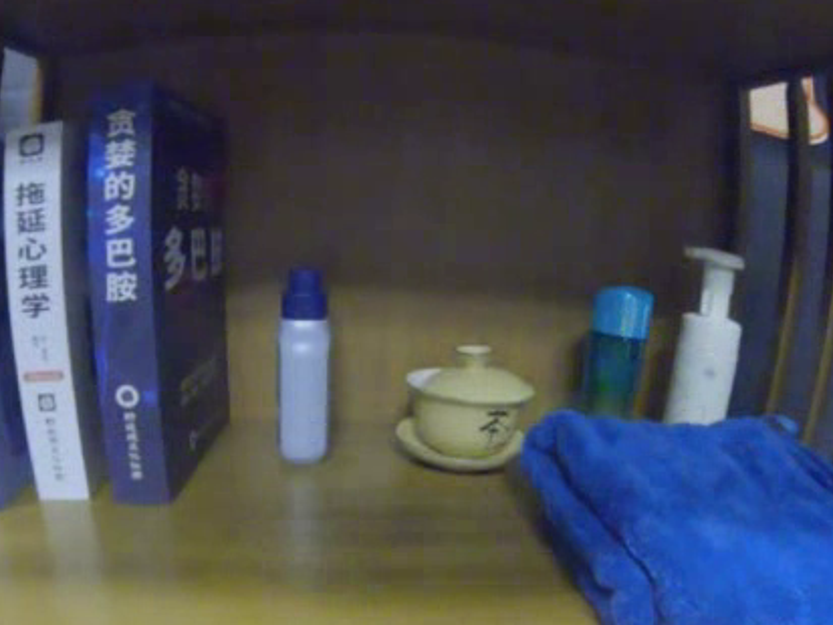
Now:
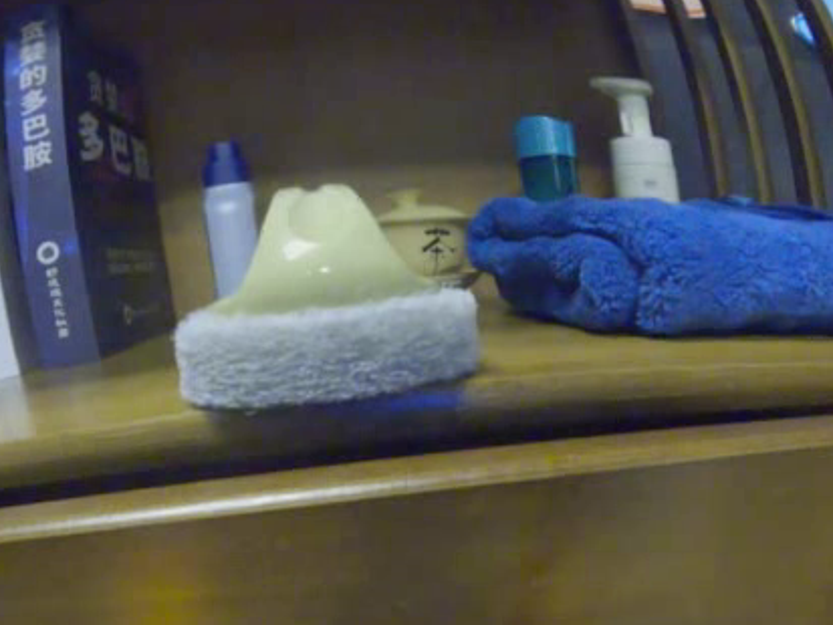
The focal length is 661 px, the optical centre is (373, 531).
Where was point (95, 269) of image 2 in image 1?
[170, 410]
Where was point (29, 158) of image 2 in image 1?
[112, 288]
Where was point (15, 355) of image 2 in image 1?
[85, 480]
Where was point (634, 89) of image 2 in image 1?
[724, 264]
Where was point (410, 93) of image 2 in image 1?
[501, 214]
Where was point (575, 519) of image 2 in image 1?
out of view
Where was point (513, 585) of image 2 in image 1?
out of view
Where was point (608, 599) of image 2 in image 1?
out of view
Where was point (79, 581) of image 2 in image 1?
out of view
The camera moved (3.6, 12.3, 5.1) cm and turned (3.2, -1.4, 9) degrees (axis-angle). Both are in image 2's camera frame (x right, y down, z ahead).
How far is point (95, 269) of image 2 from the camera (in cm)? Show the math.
In image 1: (170, 410)
Lens distortion: too large to triangulate
Estimated depth ≈ 31.2 cm
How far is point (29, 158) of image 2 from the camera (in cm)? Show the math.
In image 1: (112, 288)
Lens distortion: too large to triangulate
Estimated depth ≈ 26.2 cm
